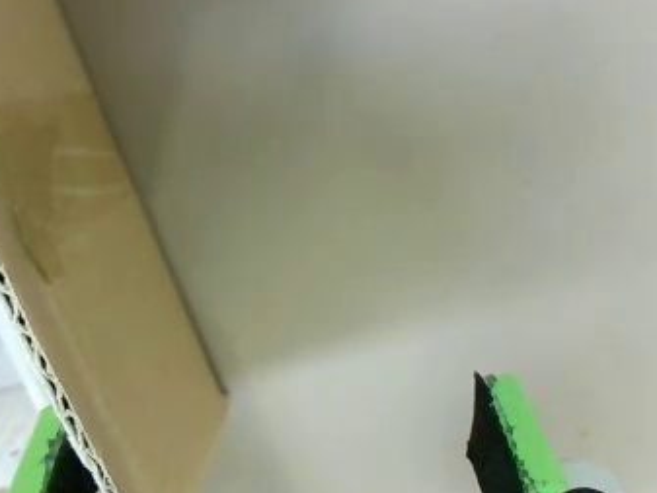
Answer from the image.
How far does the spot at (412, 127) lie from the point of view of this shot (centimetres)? 26.4 cm
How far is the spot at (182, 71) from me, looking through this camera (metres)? 0.265 m
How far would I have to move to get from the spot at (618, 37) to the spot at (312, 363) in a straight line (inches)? 7.1 in
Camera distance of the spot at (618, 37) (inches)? 9.7 in
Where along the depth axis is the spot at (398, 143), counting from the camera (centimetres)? 26.6 cm
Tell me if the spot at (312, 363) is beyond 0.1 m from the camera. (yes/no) Yes
